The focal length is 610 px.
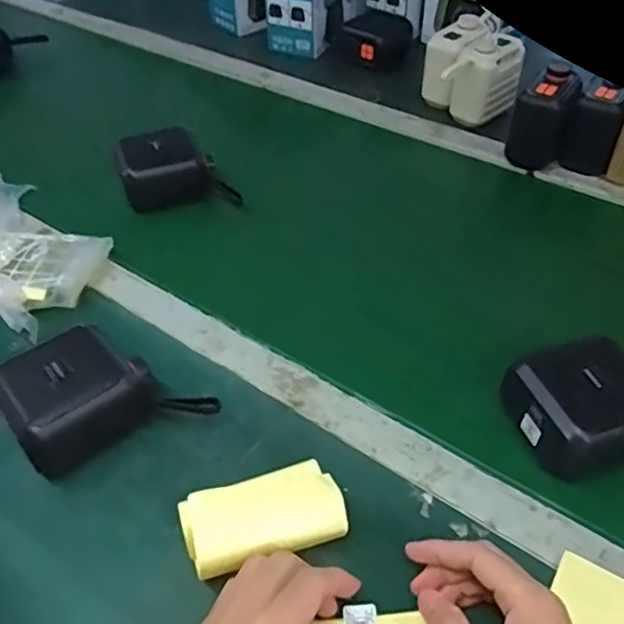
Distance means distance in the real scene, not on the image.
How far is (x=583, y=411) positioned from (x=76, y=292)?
0.440 m

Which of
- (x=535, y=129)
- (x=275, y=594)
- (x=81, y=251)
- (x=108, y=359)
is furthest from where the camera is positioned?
(x=535, y=129)

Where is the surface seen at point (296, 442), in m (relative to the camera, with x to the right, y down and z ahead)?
(-0.012, 0.100, 0.464)

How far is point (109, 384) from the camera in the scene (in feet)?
1.431

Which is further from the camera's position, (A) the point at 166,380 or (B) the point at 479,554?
(A) the point at 166,380

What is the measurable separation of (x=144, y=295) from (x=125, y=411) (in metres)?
0.159

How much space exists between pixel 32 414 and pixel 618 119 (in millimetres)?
638

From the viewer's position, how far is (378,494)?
0.434 meters

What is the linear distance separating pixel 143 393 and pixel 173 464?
5.7 cm

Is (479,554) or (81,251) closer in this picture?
(479,554)

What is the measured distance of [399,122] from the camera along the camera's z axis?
2.660ft

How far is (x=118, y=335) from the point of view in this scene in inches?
20.01

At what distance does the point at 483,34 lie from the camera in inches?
30.26

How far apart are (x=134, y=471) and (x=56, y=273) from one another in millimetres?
225

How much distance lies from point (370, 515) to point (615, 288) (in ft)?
1.751

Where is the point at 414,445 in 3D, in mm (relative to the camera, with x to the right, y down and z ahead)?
(77, 100, 456)

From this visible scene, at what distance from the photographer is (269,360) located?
0.521m

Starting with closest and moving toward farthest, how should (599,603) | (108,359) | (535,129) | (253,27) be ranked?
1. (599,603)
2. (108,359)
3. (535,129)
4. (253,27)

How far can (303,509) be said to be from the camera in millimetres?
390

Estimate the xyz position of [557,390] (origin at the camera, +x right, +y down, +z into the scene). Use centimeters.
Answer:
(17.6, 5.6, 43.3)

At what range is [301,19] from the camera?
91.7cm

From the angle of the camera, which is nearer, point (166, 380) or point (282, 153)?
point (166, 380)

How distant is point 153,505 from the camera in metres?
0.429
